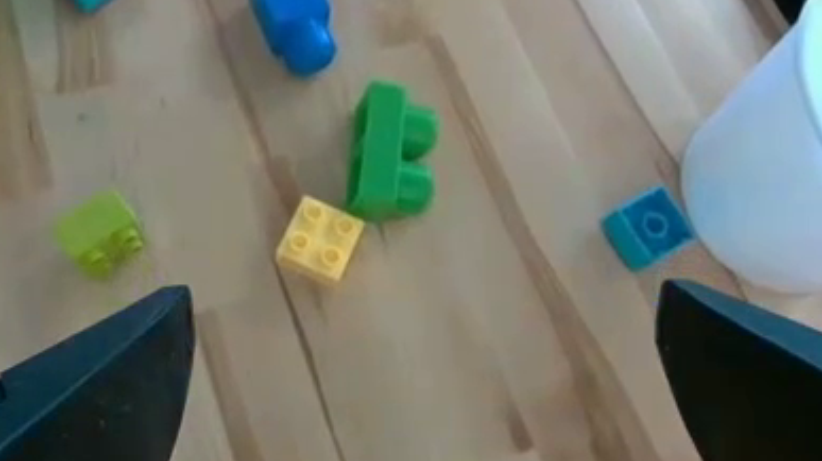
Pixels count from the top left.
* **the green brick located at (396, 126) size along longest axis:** 6 cm
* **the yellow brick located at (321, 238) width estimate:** 3 cm
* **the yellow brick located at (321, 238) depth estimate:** 32 cm
